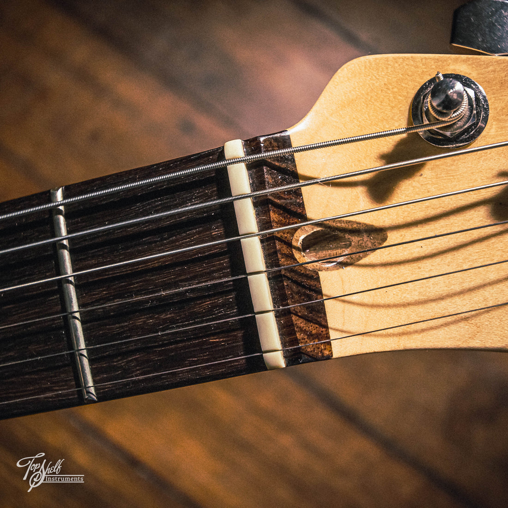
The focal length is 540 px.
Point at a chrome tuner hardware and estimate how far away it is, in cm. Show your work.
Location: (450, 107)
Edges: (416, 93), (484, 126)
Apparent size = √((484 - 416)² + (126 - 93)²) = 76 px
Actual size ≈ 1.4 cm
Distance from the camera = focal length × actual size / apparent size = 540 × 1.4 / 76 = 9.9 cm
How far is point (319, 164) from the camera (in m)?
0.106
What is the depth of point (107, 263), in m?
0.112
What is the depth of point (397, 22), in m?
0.140
